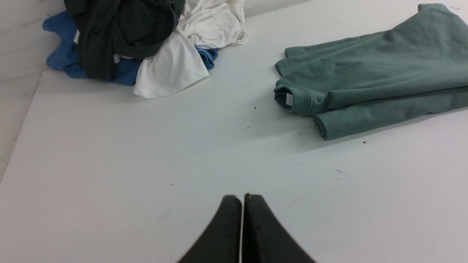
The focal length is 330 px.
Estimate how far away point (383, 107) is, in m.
0.451
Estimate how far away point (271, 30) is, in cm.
71.7
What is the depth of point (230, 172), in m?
0.454
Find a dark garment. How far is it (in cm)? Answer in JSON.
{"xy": [368, 81], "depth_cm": 49.8}
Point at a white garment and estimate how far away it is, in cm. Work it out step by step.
Location: (173, 69)
Edge pixels: (136, 82), (196, 49)
Apparent size = sqrt((196 - 136)**2 + (82 - 49)**2) = 68 px
True size ~ 12.6 cm
Distance = focal length * true size / apparent size = 330 * 12.6 / 68 = 61.1 cm
